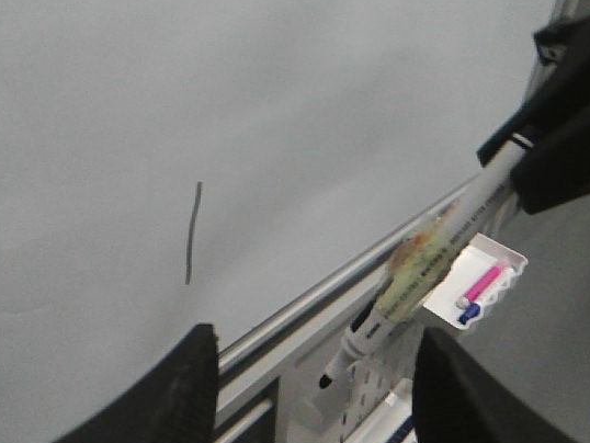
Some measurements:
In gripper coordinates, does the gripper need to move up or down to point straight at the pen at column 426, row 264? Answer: Down.
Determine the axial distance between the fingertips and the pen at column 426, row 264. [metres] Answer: 0.093 m.
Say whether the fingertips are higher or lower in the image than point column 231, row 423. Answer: Higher.
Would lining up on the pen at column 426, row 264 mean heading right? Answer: Yes.
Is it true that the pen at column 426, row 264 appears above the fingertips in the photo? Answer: Yes.
